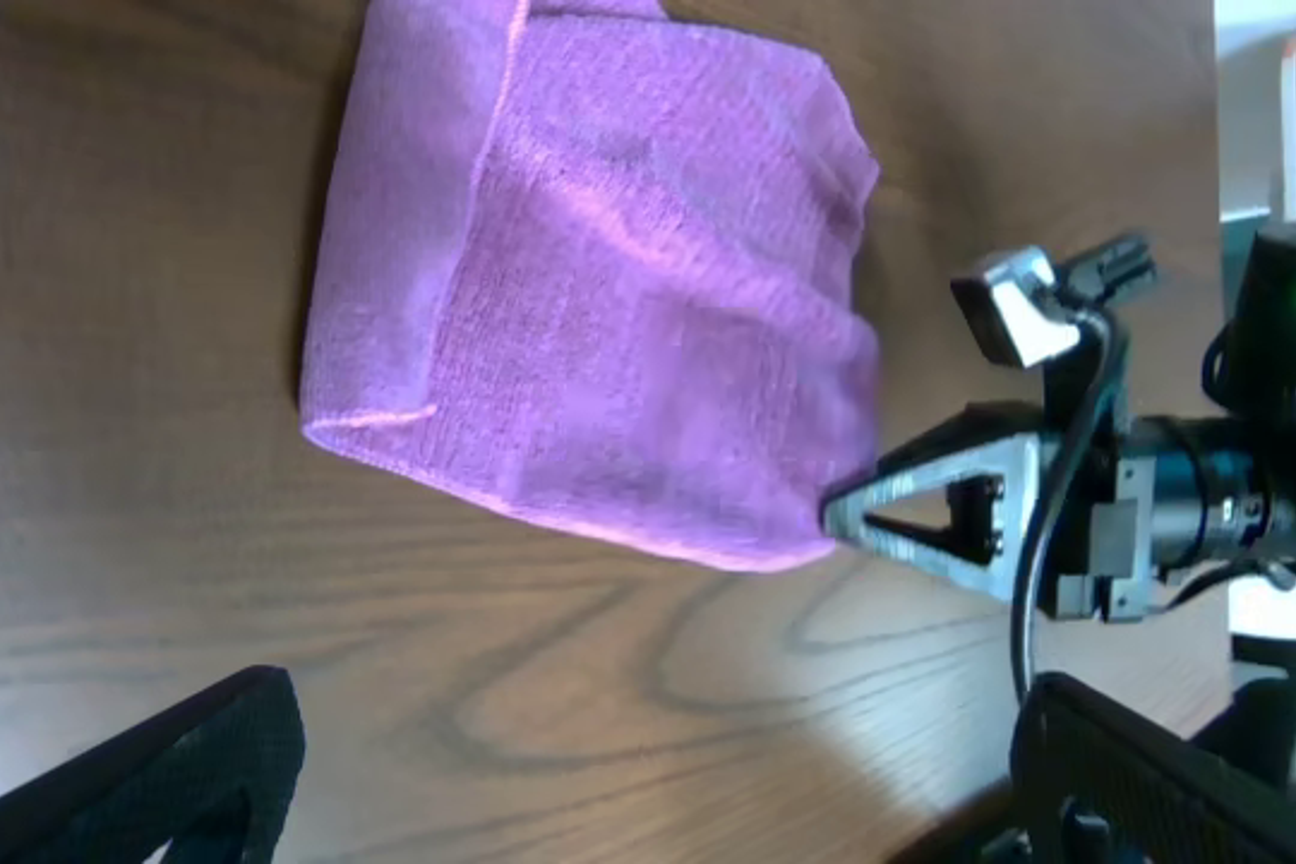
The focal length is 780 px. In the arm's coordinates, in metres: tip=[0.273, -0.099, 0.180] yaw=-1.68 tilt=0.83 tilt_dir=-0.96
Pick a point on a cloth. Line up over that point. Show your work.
Cloth: at (591, 356)
Going straight down, the gripper lands at: (250, 559)
Gap right in the picture ~ 0.124 m
Gap up in the picture ~ 0.076 m
Picture right, in the arm's axes = (cos(yaw), sin(yaw)) = (cos(-1.68), sin(-1.68)) = (-0.109, -0.994)
Picture up, in the arm's axes = (-sin(yaw), cos(yaw)) = (0.994, -0.109)
Move = gap right * picture right + gap up * picture up = 0.124 * (-0.109, -0.994) + 0.076 * (0.994, -0.109) = (0.062, -0.132) m
New position = tip + move = (0.273, -0.099) + (0.062, -0.132) = (0.335, -0.231) m
Length of the move = sqrt(0.062**2 + (-0.132)**2) = 0.146 m
Lined up before the move (within 0.02 m)? 0.146 >= 0.02, so no
